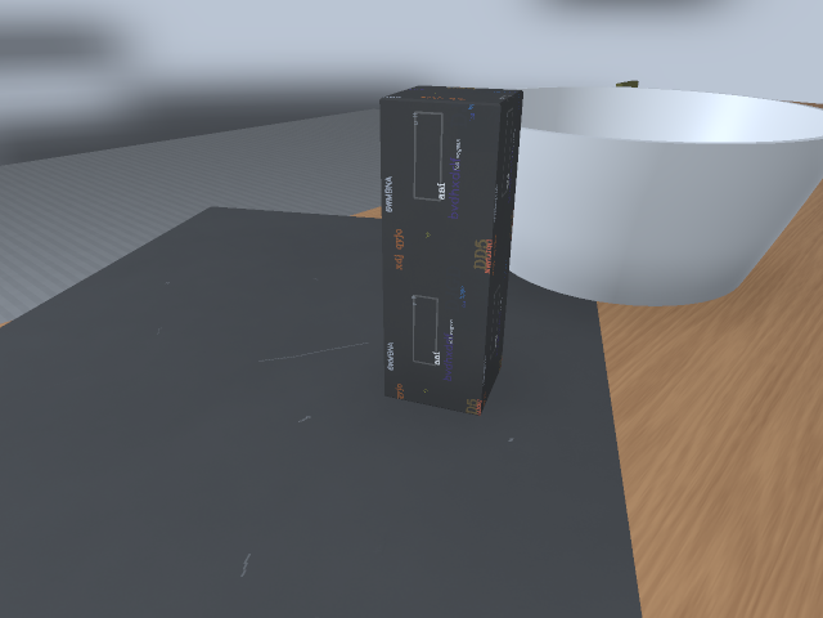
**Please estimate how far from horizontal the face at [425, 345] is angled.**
90 degrees.

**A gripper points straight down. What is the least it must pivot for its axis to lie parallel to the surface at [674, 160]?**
15 degrees.

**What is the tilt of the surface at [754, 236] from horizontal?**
70 degrees.

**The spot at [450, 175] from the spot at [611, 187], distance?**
4.8 inches.

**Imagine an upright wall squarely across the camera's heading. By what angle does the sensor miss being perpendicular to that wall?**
64 degrees.

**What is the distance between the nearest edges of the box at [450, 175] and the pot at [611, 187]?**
2.5 inches.

